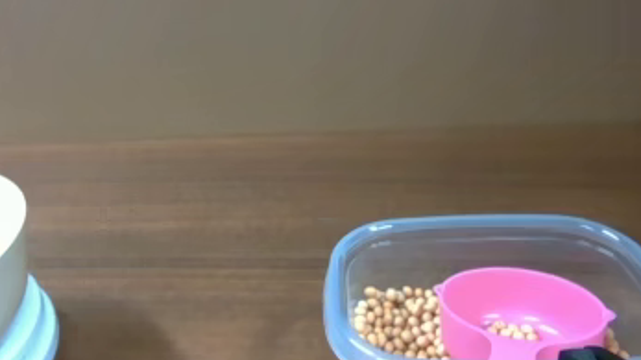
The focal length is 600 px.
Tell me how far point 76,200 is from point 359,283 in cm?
31.0

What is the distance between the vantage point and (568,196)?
0.50m

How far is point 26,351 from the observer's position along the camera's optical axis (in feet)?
1.05

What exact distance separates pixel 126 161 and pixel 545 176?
15.49 inches

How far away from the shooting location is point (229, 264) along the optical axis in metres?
0.43

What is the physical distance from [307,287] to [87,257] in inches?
6.75

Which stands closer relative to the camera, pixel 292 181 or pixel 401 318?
pixel 401 318

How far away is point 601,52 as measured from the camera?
59.2 cm

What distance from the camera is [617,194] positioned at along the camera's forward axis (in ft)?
1.64

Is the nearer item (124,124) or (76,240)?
(76,240)

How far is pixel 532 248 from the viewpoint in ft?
1.11

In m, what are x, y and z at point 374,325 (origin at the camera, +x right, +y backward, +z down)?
(0.028, -0.321, 0.077)

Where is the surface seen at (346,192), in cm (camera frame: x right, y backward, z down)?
(2.1, -51.8, 1.1)

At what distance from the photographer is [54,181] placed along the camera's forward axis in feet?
1.82

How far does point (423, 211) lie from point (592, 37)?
0.848 feet

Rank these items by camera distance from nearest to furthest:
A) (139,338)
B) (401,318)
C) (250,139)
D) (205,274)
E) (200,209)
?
(401,318) → (139,338) → (205,274) → (200,209) → (250,139)

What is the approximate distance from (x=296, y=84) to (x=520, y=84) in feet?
0.73

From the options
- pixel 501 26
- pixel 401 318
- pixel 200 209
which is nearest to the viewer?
pixel 401 318

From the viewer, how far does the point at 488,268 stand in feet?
1.05

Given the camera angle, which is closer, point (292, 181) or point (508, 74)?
point (292, 181)

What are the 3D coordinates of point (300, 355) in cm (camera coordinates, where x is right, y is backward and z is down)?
(-1.2, -35.3, 10.2)

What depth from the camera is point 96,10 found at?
566 millimetres

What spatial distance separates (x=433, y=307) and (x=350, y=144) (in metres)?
0.29
